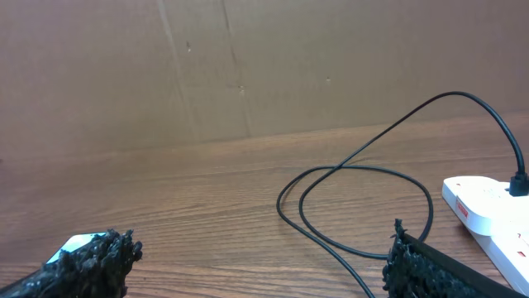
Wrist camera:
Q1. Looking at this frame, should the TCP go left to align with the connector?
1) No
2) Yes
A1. 1

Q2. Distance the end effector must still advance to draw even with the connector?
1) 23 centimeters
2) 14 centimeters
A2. 2

